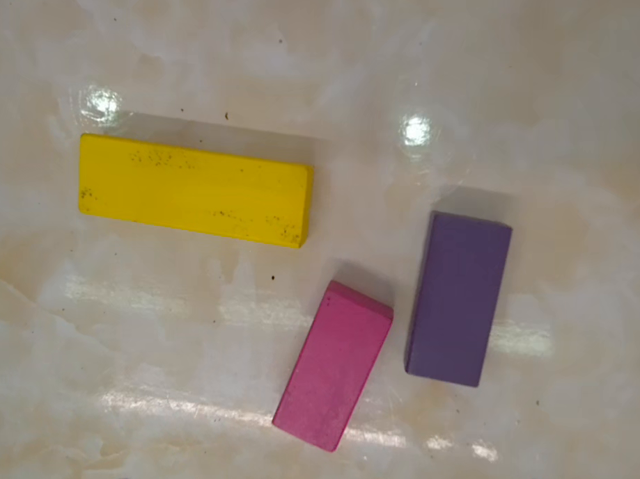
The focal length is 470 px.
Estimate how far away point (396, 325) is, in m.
0.20
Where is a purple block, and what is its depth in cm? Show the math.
Location: (468, 244)
Endpoints: (440, 380), (472, 218)
Span in pixels = √((472 − 440)² + (380 − 218)²) = 165 px
Real span ≈ 6.1 cm
Depth = focal length × real span / span in pixels = 470 × 6.1 / 165 = 17.4 cm
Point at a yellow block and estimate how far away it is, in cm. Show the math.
Location: (203, 192)
Endpoints: (79, 174), (308, 207)
Span in pixels = √((308 − 79)² + (207 − 174)²) = 231 px
Real span ≈ 9.2 cm
Depth = focal length × real span / span in pixels = 470 × 9.2 / 231 = 18.7 cm
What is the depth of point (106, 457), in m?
0.22
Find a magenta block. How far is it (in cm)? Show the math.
Location: (352, 322)
Endpoints: (301, 438), (364, 295)
Span in pixels = √((364 − 301)² + (438 − 295)²) = 156 px
Real span ≈ 6.3 cm
Depth = focal length × real span / span in pixels = 470 × 6.3 / 156 = 19.0 cm
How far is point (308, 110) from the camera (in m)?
0.19
